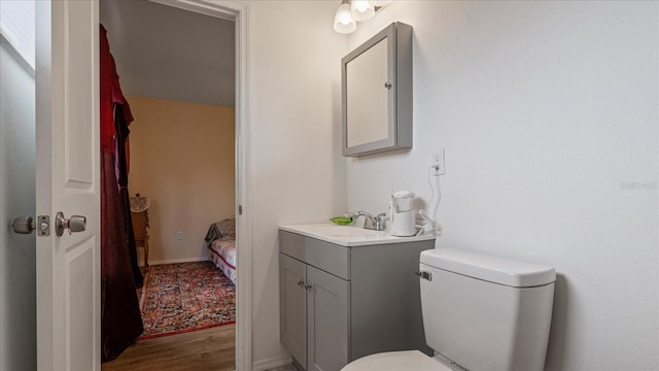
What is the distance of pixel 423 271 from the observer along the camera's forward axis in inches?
48.3

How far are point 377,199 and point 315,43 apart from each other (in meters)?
1.05

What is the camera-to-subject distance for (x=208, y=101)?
4.70m

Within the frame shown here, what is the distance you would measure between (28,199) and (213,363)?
142 centimetres

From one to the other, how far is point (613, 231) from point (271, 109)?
1.63m

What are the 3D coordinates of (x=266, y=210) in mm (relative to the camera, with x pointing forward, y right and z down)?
(1927, -368, 147)

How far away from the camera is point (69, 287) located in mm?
983

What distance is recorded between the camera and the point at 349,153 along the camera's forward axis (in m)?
2.00

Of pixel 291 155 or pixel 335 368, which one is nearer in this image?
pixel 335 368

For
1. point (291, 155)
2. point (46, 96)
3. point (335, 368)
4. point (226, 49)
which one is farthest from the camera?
point (226, 49)

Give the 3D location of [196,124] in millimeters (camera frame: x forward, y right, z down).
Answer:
(4789, -1925, -885)

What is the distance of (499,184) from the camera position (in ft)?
4.00

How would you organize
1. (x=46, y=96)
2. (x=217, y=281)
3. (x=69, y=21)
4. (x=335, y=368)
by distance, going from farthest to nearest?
(x=217, y=281)
(x=335, y=368)
(x=69, y=21)
(x=46, y=96)

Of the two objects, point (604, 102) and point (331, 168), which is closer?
point (604, 102)

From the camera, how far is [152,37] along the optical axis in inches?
110

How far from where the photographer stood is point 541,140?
3.58 feet

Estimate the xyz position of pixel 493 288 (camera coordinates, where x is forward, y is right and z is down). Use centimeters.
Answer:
(99, 49, 31)

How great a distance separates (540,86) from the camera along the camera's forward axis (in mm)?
1098

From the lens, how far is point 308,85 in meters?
2.05

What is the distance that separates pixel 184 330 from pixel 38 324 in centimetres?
173

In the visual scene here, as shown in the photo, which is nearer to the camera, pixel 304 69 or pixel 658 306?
pixel 658 306

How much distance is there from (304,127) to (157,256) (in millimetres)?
3589

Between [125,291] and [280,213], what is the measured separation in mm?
1158
